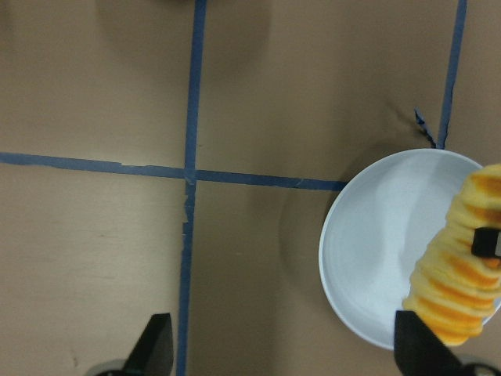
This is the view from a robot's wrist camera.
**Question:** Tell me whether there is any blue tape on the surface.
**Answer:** Yes, strips of blue tape cross the surface.

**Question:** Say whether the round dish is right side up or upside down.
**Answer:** Right side up

**Question:** Estimate the left/right move needed to align the gripper with the plate seen at column 368, row 259. In cm, please. No need to be exact. Tell me briefly.
**Answer:** 10 centimetres to the right, more or less.

**Question:** With respect to the gripper, is the bread seen at column 458, row 283 located on the left or on the right? Tell me briefly.
**Answer:** The bread seen at column 458, row 283? right.

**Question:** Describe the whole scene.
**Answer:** A tan surface is marked with crossing lines of blue tape. On the right, a white plate sits partly beneath a ridged yellow-orange item that looks like bread or a pastry. Dark parts of a gripper show along the bottom and right edges.

